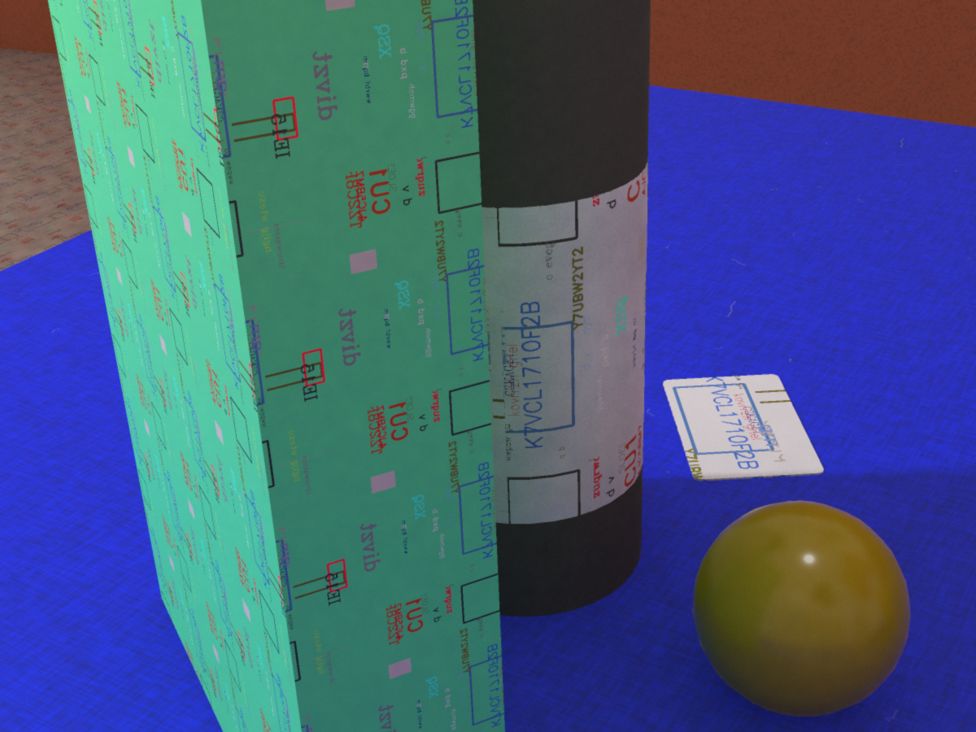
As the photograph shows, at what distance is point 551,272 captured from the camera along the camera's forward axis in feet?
1.368

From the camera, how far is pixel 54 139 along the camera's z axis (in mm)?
4064

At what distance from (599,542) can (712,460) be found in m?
0.108

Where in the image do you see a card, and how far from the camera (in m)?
(740, 428), 0.586 m

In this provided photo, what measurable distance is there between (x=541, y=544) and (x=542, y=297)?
94 mm

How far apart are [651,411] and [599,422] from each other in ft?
0.515

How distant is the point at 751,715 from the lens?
43.0 cm

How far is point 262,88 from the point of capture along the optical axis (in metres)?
0.244

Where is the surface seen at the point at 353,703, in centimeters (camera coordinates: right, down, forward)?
(-3.1, 7.9, 31.4)

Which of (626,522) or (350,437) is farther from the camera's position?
(626,522)

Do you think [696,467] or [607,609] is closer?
[607,609]

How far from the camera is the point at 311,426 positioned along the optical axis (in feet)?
0.912

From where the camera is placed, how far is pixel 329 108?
251mm

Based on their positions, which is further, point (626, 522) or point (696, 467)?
point (696, 467)

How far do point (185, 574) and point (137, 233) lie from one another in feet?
0.407

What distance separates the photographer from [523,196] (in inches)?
15.91

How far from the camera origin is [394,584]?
1.001 ft

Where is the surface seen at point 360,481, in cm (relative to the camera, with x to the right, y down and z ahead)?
(-2.7, 2.5, 28.9)
